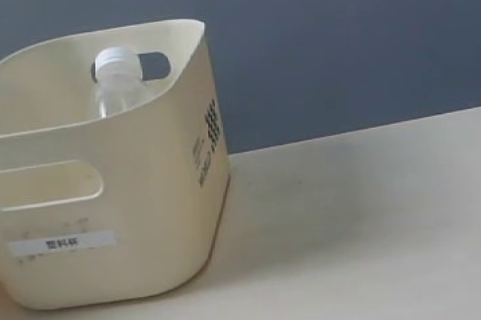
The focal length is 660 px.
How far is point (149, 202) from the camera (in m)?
0.445
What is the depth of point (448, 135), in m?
0.645
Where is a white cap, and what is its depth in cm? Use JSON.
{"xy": [114, 59], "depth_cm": 60.2}
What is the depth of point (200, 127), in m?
0.520
